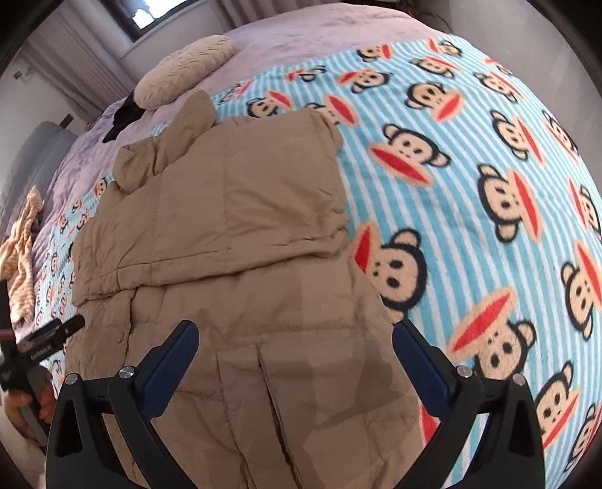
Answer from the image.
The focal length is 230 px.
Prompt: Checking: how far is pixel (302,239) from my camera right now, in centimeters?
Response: Roughly 18.1 cm

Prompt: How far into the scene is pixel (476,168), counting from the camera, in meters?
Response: Roughly 0.164 m

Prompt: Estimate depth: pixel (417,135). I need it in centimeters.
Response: Roughly 20.2 cm

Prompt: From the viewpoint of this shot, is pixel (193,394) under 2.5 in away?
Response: No

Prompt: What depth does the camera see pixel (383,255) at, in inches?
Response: Roughly 7.1 in

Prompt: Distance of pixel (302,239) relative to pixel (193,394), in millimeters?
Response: Roughly 160 mm

